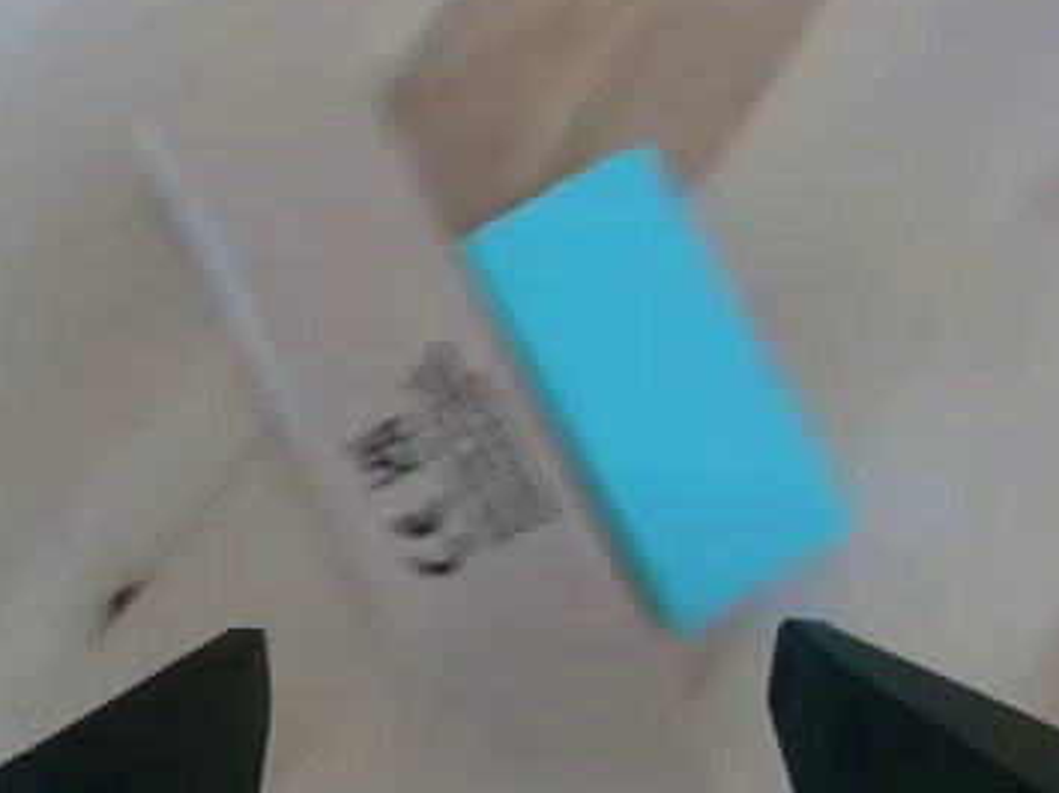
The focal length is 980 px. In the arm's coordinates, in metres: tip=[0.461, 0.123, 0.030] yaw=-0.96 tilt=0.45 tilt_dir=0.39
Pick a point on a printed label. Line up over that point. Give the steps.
Printed label: pixel (483, 456)
Where the gripper would land: (476, 649)
Gap right in the picture ≈ 0.001 m
Gap up in the picture ≈ 0.027 m
Picture right, in the arm's axes = (cos(yaw), sin(yaw)) = (cos(-0.96), sin(-0.96)) = (0.574, -0.819)
Picture up, in the arm's axes = (-sin(yaw), cos(yaw)) = (0.819, 0.574)
Move = gap right * picture right + gap up * picture up = 0.001 * (0.574, -0.819) + 0.027 * (0.819, 0.574) = (0.023, 0.015) m
New position = tip + move = (0.461, 0.123) + (0.023, 0.015) = (0.484, 0.138) m
Length of the move = sqrt(0.023^2 + 0.015^2) = 0.027 m
Lined up already (within 0.02 m)? 0.027 >= 0.02, so no
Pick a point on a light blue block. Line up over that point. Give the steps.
Light blue block: pixel (659, 393)
Where the gripper would land: (476, 649)
Gap right in the picture ≈ 0.023 m
Gap up in the picture ≈ 0.035 m
Picture right, in the arm's axes = (cos(yaw), sin(yaw)) = (cos(-0.96), sin(-0.96)) = (0.574, -0.819)
Picture up, in the arm's axes = (-sin(yaw), cos(yaw)) = (0.819, 0.574)
Move = gap right * picture right + gap up * picture up = 0.023 * (0.574, -0.819) + 0.035 * (0.819, 0.574) = (0.042, 0.001) m
New position = tip + move = (0.461, 0.123) + (0.042, 0.001) = (0.503, 0.124) m
Length of the move = sqrt(0.042^2 + 0.001^2) = 0.042 m
Lined up already (within 0.02 m)? 0.042 >= 0.02, so no
